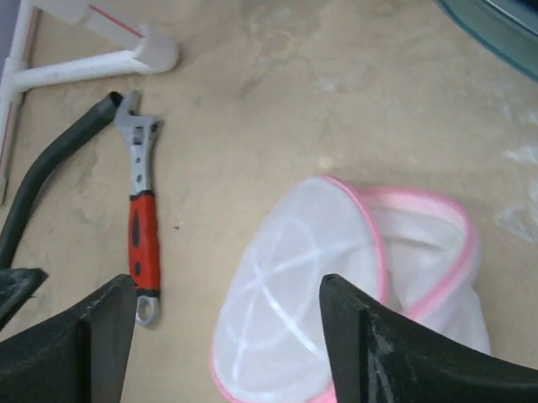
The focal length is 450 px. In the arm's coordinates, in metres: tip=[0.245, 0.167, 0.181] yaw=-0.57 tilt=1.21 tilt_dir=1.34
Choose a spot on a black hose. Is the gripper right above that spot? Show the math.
Black hose: pixel (95, 120)
Where the gripper would land: (414, 301)
Offset right in the image ≈ -0.337 m
Offset up in the image ≈ 0.219 m
Image right, in the arm's axes = (cos(yaw), sin(yaw)) = (cos(-0.57), sin(-0.57)) = (0.842, -0.540)
Image up, in the arm's axes = (-sin(yaw), cos(yaw)) = (0.540, 0.842)
Move = offset right × image right + offset up × image up = -0.337 × (0.842, -0.540) + 0.219 × (0.540, 0.842) = (-0.165, 0.366) m
Goal = tip + move = (0.245, 0.167) + (-0.165, 0.366) = (0.080, 0.533) m
Length of the move = √((-0.165)² + 0.366²) = 0.401 m
Lined up (within 0.02 m)? 0.401 ≥ 0.02, so no
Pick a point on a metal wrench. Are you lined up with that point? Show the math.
Metal wrench: pixel (138, 127)
Where the gripper would land: (414, 301)
Offset right in the image ≈ -0.263 m
Offset up in the image ≈ 0.189 m
Image right, in the arm's axes = (cos(yaw), sin(yaw)) = (cos(-0.57), sin(-0.57)) = (0.842, -0.540)
Image up, in the arm's axes = (-sin(yaw), cos(yaw)) = (0.540, 0.842)
Move = offset right × image right + offset up × image up = -0.263 × (0.842, -0.540) + 0.189 × (0.540, 0.842) = (-0.119, 0.301) m
Goal = tip + move = (0.245, 0.167) + (-0.119, 0.301) = (0.126, 0.468) m
Length of the move = √((-0.119)² + 0.301²) = 0.324 m
Lined up (within 0.02 m)? 0.324 ≥ 0.02, so no
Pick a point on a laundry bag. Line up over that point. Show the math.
Laundry bag: pixel (391, 237)
Where the gripper would land: (414, 301)
Offset right in the image ≈ 0.002 m
Offset up in the image ≈ 0.036 m
Image right, in the arm's axes = (cos(yaw), sin(yaw)) = (cos(-0.57), sin(-0.57)) = (0.842, -0.540)
Image up, in the arm's axes = (-sin(yaw), cos(yaw)) = (0.540, 0.842)
Move = offset right × image right + offset up × image up = 0.002 × (0.842, -0.540) + 0.036 × (0.540, 0.842) = (0.021, 0.029) m
Goal = tip + move = (0.245, 0.167) + (0.021, 0.029) = (0.266, 0.196) m
Length of the move = √(0.021² + 0.029²) = 0.036 m
Lined up before moving (within 0.02 m)? 0.036 ≥ 0.02, so no
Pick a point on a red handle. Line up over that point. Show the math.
Red handle: pixel (143, 251)
Where the gripper would land: (414, 301)
Offset right in the image ≈ -0.248 m
Offset up in the image ≈ 0.056 m
Image right, in the arm's axes = (cos(yaw), sin(yaw)) = (cos(-0.57), sin(-0.57)) = (0.842, -0.540)
Image up, in the arm's axes = (-sin(yaw), cos(yaw)) = (0.540, 0.842)
Move = offset right × image right + offset up × image up = -0.248 × (0.842, -0.540) + 0.056 × (0.540, 0.842) = (-0.179, 0.181) m
Goal = tip + move = (0.245, 0.167) + (-0.179, 0.181) = (0.066, 0.348) m
Length of the move = √((-0.179)² + 0.181²) = 0.255 m
Lined up before moving (within 0.02 m)? 0.255 ≥ 0.02, so no
